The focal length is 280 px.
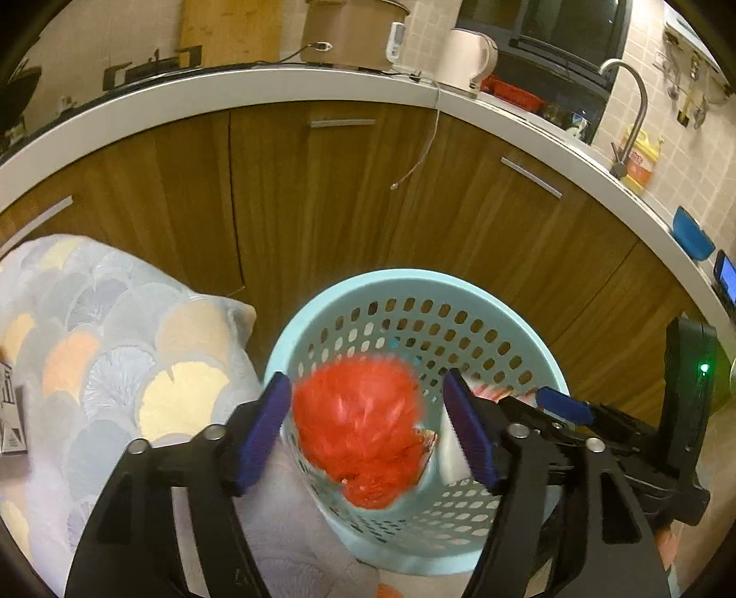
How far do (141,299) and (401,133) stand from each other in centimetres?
56.9

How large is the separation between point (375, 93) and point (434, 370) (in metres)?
0.459

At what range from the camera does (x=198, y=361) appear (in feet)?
0.418

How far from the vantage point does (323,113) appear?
14.65 inches

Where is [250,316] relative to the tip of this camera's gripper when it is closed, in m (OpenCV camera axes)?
(-0.098, -0.025, 0.093)

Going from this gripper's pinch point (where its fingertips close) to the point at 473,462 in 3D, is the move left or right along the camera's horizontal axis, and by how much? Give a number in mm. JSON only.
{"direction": "right", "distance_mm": 34}

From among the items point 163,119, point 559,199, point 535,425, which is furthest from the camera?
point 559,199

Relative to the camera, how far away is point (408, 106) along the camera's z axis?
1.537ft

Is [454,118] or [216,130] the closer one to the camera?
[216,130]

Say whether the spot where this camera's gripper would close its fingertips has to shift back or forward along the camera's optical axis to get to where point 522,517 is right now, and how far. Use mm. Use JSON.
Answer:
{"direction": "back", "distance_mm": 88}

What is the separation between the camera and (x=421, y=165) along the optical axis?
2.014 feet

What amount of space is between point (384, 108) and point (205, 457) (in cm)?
56.4

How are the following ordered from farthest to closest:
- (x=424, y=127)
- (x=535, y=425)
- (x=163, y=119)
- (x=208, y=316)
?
1. (x=424, y=127)
2. (x=163, y=119)
3. (x=208, y=316)
4. (x=535, y=425)

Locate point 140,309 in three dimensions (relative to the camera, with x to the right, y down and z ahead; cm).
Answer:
(-14.1, 0.3, 13.3)

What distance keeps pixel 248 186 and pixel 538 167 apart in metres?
0.518

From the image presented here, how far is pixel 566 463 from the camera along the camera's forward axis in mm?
62

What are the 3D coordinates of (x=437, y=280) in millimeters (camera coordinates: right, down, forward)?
(70, -24, 280)

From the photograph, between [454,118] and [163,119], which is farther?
[454,118]

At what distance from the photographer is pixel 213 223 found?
14.79 inches

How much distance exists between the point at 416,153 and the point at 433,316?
1.559ft

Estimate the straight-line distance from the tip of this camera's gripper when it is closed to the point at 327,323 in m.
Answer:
0.120

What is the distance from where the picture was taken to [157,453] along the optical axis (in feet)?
0.207

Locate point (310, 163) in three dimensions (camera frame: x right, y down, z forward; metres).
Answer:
(-0.097, -0.240, 0.433)

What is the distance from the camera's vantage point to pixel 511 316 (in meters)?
0.268

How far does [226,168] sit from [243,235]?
0.429ft

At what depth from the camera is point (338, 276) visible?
2.416 feet

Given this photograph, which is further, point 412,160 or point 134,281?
point 412,160
